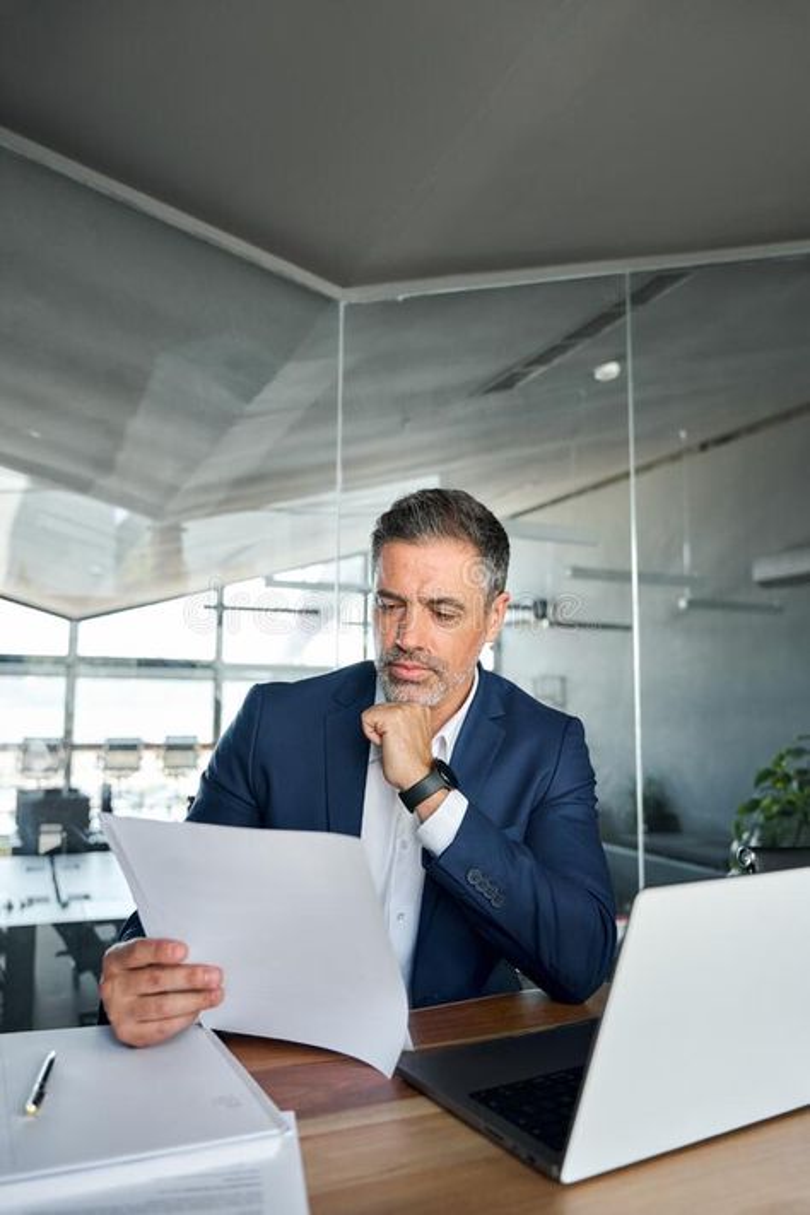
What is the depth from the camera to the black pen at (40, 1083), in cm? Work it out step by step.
Opposite edges: (55, 1051), (28, 1115)
Real size across the view ≈ 6.6 cm
Size in the image = √((55 - 28)² + (1115 - 1051)²) = 69 px
Focal length ≈ 1020 px
Distance from the camera = focal length × real size / size in the image = 1020 × 6.6 / 69 = 97.6 cm
